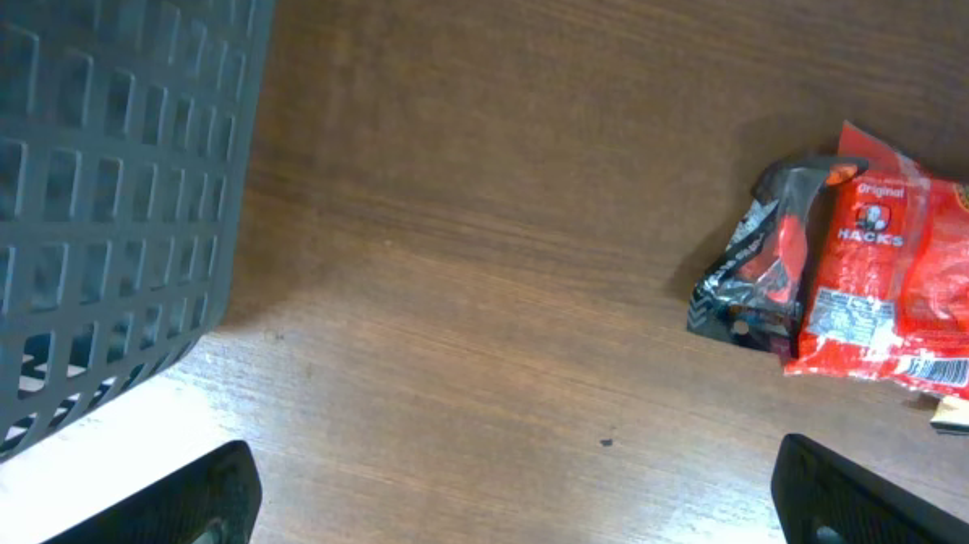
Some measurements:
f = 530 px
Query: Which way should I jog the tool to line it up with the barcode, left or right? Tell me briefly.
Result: Right, that's it.
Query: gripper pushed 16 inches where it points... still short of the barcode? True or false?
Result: False.
